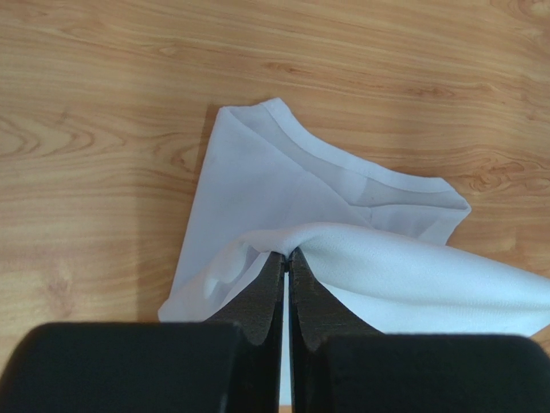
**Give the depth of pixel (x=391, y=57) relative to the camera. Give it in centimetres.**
31.2 centimetres

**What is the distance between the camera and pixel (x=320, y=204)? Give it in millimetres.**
292 millimetres

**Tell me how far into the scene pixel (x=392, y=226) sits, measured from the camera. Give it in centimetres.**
32.1 centimetres

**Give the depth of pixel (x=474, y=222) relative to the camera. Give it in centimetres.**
37.1 centimetres

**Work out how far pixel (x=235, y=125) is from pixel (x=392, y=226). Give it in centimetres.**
16.1 centimetres

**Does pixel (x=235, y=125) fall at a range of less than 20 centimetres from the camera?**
No

